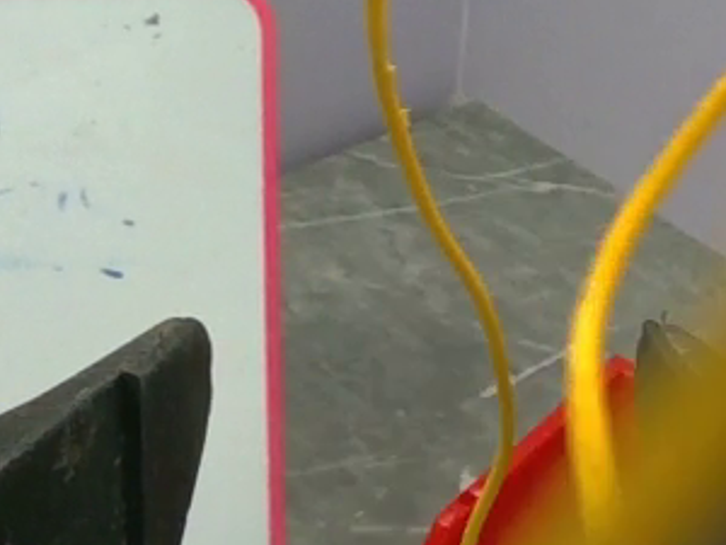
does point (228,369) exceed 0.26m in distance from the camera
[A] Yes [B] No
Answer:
A
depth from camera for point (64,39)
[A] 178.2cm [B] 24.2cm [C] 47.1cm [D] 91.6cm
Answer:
C
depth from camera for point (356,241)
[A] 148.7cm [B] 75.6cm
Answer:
B
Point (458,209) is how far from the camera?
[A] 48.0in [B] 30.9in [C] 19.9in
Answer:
B
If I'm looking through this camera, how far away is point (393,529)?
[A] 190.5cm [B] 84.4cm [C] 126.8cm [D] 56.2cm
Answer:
D
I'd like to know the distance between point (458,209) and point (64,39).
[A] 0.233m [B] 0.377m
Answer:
B
